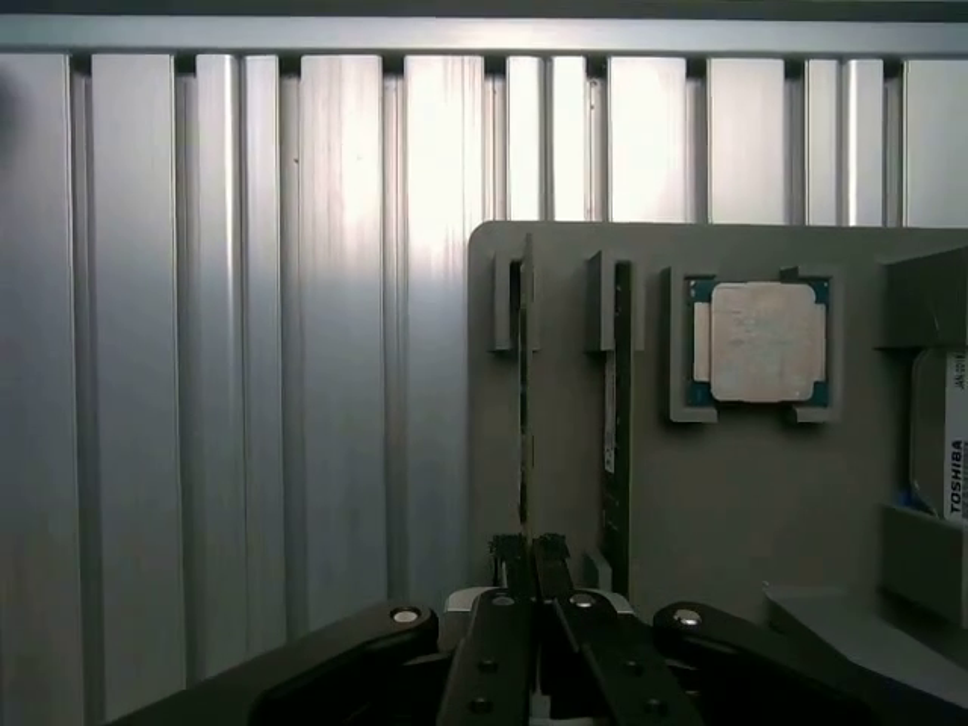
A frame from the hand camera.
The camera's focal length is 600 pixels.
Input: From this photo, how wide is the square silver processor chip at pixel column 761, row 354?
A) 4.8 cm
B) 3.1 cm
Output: A) 4.8 cm
